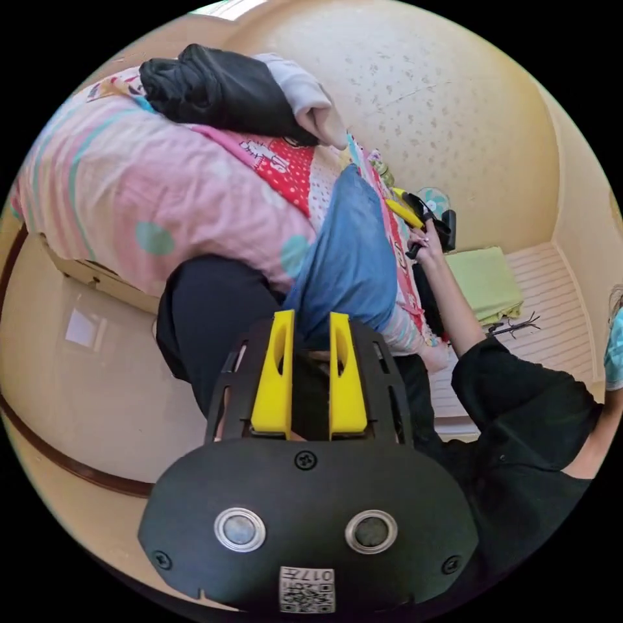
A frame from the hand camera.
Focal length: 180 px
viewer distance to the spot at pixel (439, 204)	1.37 metres
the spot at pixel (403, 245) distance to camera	0.94 metres
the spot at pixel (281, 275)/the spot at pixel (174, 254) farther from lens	the spot at pixel (281, 275)
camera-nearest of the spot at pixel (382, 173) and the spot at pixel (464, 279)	the spot at pixel (382, 173)
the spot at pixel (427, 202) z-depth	1.42 metres
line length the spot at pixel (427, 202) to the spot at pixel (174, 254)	2.09 metres
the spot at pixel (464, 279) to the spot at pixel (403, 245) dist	1.79 metres
